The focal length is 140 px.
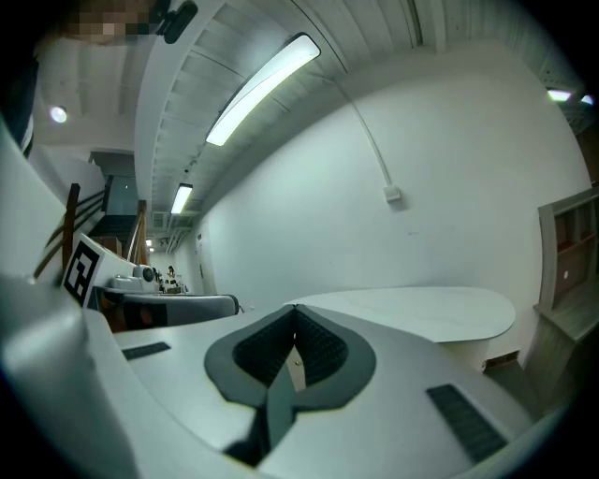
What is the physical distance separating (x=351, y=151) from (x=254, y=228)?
123.4cm

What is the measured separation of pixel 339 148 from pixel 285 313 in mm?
1135

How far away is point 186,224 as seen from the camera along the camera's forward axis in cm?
345.9

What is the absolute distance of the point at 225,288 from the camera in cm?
219.6

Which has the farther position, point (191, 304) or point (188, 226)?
point (188, 226)

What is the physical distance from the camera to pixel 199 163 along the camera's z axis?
1.693m

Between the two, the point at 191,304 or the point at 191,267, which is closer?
the point at 191,304

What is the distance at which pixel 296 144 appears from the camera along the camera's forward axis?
3.812ft

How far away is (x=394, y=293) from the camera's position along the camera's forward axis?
0.665m

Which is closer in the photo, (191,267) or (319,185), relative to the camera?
(319,185)

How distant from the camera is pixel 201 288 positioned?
322.7 centimetres

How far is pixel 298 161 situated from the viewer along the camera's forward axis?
1157 mm

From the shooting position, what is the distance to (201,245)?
2.902 metres

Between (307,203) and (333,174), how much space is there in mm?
304

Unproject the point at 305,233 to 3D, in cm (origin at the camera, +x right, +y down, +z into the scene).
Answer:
(6.3, -2.0, 113.7)

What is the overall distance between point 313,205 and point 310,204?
2.7cm

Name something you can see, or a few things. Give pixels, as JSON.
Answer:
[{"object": "tabletop", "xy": [421, 313]}]

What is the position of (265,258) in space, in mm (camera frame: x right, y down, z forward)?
(-346, 243, 1466)
